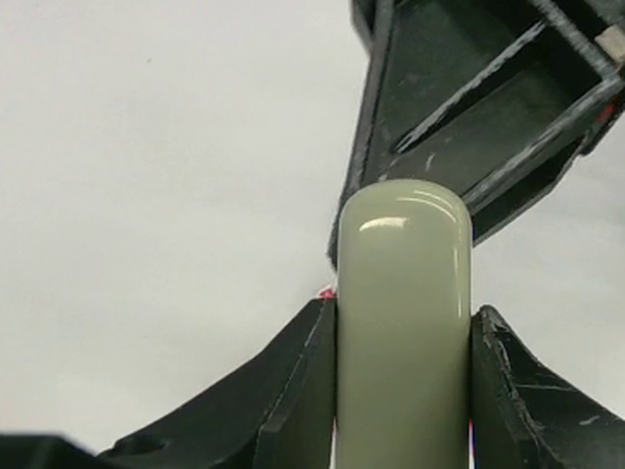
lens-to-point at (528, 324) distance: 41.9 cm
which farther the point at (257, 151) or the point at (428, 36): the point at (257, 151)
closer to camera (the point at (456, 134) vs the point at (110, 421)): the point at (456, 134)
the point at (93, 394) depth (from camera): 42.6 cm
the point at (206, 324) camera distance: 44.8 cm
